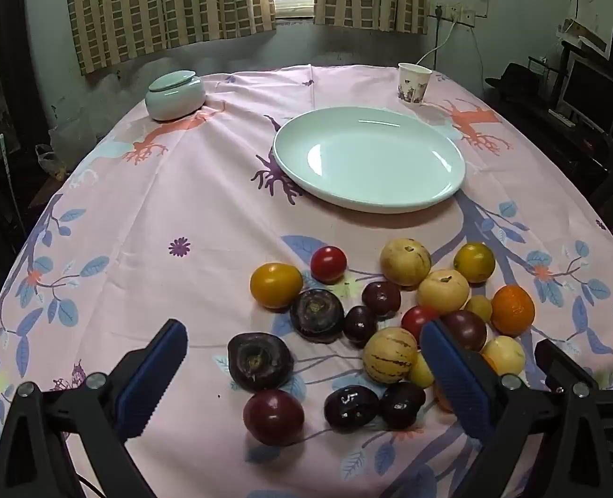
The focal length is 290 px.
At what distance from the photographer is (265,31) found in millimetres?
931

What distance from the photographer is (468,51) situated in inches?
38.64

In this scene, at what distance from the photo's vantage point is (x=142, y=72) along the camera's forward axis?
980mm

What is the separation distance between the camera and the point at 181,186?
14.00 inches

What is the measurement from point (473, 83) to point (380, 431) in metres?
1.547

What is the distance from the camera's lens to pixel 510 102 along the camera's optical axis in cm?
96.4

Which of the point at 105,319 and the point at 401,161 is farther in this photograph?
the point at 401,161

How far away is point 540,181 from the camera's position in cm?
34.2

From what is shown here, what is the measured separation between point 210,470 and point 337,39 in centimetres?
135.0

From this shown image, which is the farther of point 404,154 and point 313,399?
point 404,154

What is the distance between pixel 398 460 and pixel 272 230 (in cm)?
23.9

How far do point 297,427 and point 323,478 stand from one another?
41 millimetres

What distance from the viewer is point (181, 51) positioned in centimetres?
95.6

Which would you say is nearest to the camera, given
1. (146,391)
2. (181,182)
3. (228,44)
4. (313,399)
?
(146,391)

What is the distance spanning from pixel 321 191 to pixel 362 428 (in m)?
0.218

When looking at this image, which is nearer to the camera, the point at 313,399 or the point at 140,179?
the point at 313,399

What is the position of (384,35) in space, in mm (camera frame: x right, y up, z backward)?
(343, 915, -967)

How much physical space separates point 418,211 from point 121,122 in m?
0.658

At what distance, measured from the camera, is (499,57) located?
38.17 inches

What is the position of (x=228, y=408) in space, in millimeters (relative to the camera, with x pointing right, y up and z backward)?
(-56, -116, -182)

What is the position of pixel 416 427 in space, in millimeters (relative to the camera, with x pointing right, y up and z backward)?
(76, -124, -162)

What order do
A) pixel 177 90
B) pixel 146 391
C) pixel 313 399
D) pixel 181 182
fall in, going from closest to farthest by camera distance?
pixel 146 391
pixel 313 399
pixel 181 182
pixel 177 90

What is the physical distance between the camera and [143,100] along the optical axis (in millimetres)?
613
